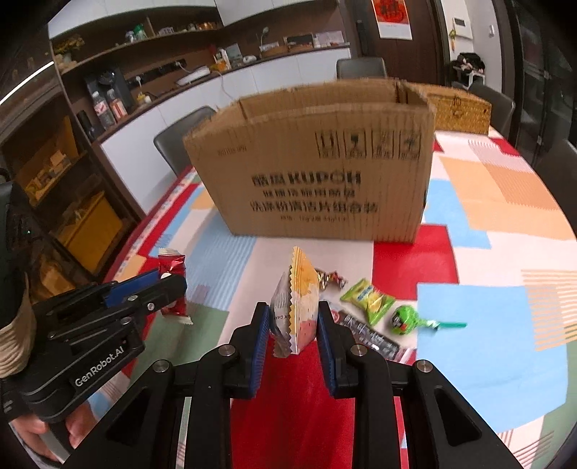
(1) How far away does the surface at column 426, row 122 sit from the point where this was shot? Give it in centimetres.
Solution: 11.5
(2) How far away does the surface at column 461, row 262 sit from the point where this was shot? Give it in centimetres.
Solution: 18.6
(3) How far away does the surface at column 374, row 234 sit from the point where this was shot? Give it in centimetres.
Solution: 22.2
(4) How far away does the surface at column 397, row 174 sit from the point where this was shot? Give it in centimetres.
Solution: 15.6
